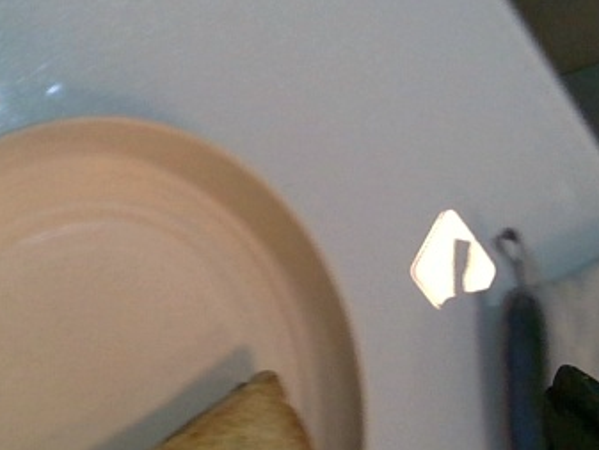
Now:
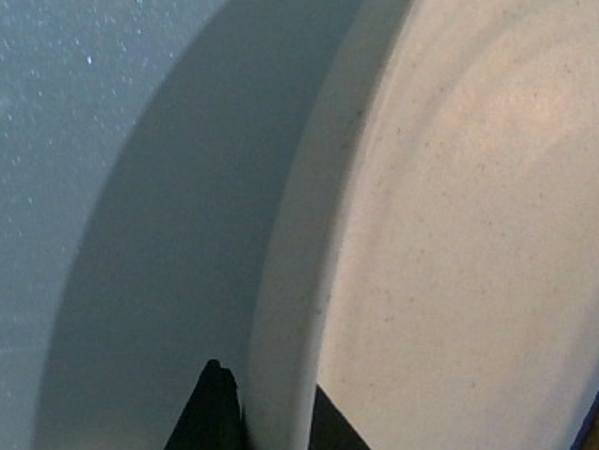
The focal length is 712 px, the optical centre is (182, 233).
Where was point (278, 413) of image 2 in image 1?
on the gripper
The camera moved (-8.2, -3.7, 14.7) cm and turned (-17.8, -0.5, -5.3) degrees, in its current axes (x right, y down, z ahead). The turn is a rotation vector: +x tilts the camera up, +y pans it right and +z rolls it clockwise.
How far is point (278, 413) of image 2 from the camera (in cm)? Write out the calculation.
Match in image 1: it moves with the camera, so can't triangulate
Depth ≈ 8.1 cm
